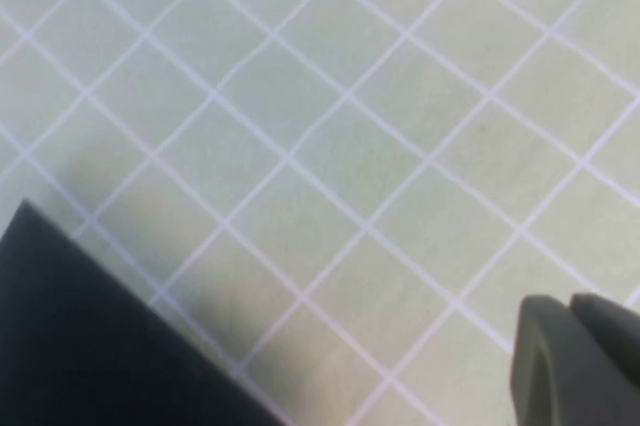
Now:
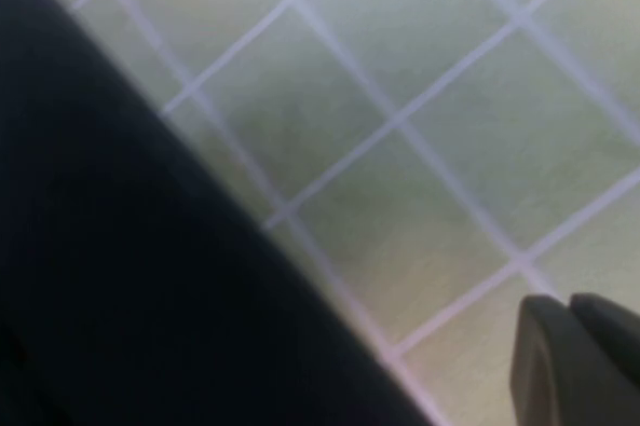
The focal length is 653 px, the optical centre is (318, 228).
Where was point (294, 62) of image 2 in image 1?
[231, 267]
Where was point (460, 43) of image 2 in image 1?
[335, 248]
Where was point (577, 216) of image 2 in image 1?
[420, 348]
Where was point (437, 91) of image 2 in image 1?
[326, 278]
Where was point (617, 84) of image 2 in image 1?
[430, 266]
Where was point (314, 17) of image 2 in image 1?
[240, 237]
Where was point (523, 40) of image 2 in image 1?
[373, 243]
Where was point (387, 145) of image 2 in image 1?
[300, 316]
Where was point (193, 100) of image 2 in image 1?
[163, 300]
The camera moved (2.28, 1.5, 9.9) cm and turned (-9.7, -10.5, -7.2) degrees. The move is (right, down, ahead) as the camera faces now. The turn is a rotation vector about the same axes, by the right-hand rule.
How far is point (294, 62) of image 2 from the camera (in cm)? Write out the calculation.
In image 1: (231, 267)
Lens distortion: small
With the camera's turn undone = (231, 267) rotated by (9.7, 10.5, 7.2) degrees = (354, 153)
Parallax in y = 153 - 62 = 91 px
Pixels from centre = 153 - 228 = -75 px
Depth = (focal length * move down - pixels from centre * move ahead) / parallax = (653 * 1.5 - (-75) * 9.9) / 91 = (979.5 - (-742.5)) / 91 = 1722 / 91 = 18.9 cm
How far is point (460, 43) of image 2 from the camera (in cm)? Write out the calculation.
In image 1: (335, 248)
Lens distortion: small
With the camera's turn undone = (335, 248) rotated by (9.7, 10.5, 7.2) degrees = (462, 146)
Parallax in y = 146 - 43 = 103 px
Pixels from centre = 146 - 228 = -82 px
Depth = (focal length * move down - pixels from centre * move ahead) / parallax = (653 * 1.5 - (-82) * 9.9) / 103 = (979.5 - (-811.8)) / 103 = 1791.3 / 103 = 17.4 cm
